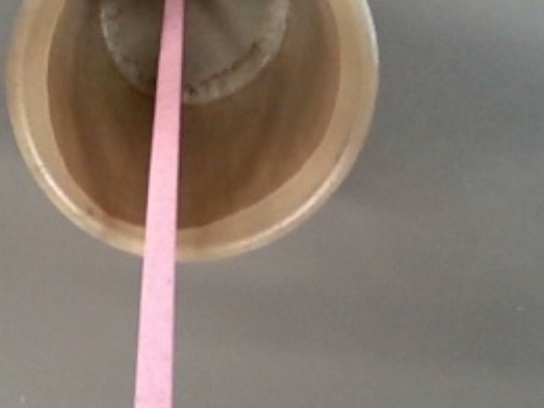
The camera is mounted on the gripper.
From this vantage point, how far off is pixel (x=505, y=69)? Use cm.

31.6 centimetres

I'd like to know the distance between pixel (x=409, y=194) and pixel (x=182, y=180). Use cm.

12.7 centimetres

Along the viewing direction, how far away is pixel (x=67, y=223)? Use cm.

32.1 centimetres

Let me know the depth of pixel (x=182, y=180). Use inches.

9.2 inches

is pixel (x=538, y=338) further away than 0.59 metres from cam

No

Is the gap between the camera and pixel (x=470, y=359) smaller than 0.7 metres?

Yes

